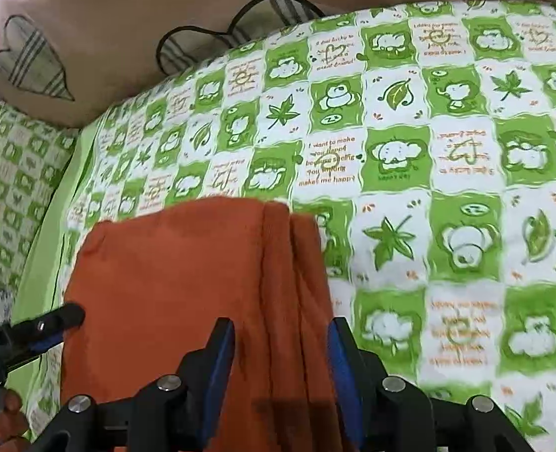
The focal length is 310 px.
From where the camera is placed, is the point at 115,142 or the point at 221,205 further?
the point at 115,142

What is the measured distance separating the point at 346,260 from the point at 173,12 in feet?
0.910

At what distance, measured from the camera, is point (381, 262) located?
0.148m

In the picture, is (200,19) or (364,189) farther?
(200,19)

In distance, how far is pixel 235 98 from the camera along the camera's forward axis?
238mm

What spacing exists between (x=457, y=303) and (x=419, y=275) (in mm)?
24

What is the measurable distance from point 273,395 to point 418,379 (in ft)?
0.231

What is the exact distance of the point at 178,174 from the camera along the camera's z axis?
246mm

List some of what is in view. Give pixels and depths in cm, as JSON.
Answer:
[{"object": "orange knit garment", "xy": [203, 318], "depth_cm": 14.9}, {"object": "green-and-white checked sheet", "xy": [482, 218], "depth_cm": 12.6}, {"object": "pink pillow", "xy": [133, 18], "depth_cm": 23.8}]

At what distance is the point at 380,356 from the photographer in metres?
0.135

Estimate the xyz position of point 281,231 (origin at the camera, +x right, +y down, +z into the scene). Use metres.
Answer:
(0.002, 0.003, 0.152)

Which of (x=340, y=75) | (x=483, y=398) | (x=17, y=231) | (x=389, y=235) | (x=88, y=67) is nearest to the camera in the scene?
(x=483, y=398)

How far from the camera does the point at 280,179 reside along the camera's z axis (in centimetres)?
19.0

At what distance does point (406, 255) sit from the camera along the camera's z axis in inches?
5.57

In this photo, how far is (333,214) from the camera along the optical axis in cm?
16.5

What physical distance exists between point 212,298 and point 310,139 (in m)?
0.113

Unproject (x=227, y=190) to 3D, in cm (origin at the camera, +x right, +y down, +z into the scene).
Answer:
(-3.5, -2.5, 21.1)

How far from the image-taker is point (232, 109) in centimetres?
23.6
